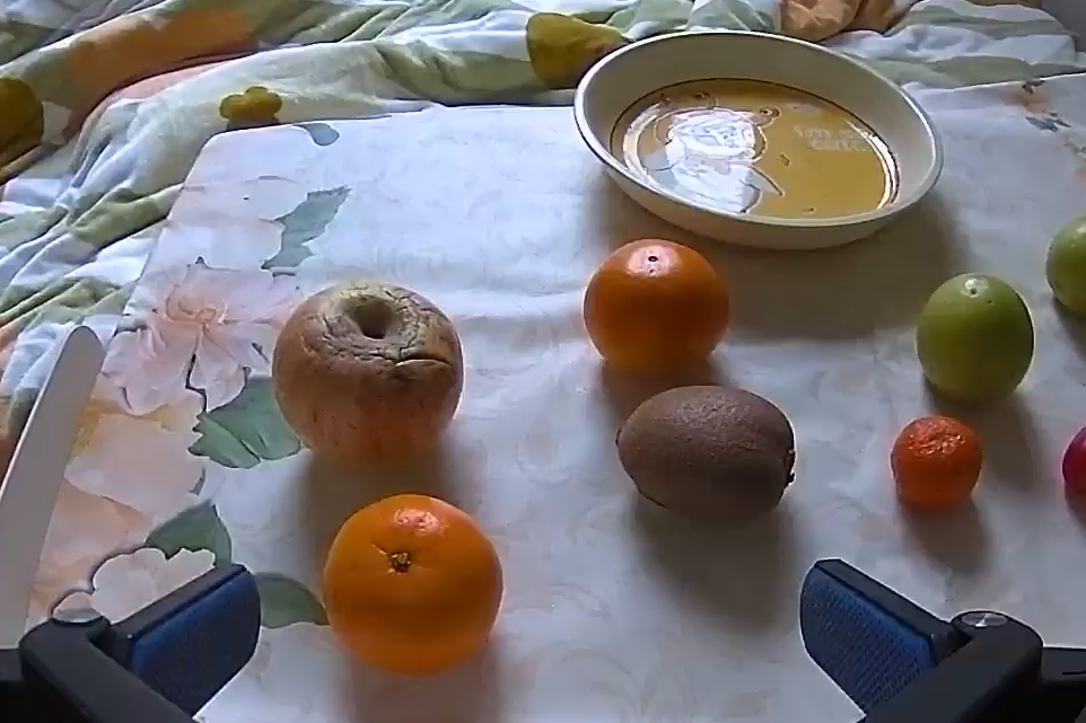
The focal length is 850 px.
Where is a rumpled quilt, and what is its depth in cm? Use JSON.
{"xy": [77, 99], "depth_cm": 85.6}
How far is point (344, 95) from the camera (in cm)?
80.9
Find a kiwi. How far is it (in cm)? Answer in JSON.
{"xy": [707, 451], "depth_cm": 27.5}
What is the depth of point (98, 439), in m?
0.33
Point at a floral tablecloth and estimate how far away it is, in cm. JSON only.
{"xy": [587, 662], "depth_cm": 26.4}
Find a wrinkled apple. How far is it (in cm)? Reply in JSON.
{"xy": [367, 375], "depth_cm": 27.6}
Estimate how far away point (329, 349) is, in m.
0.28
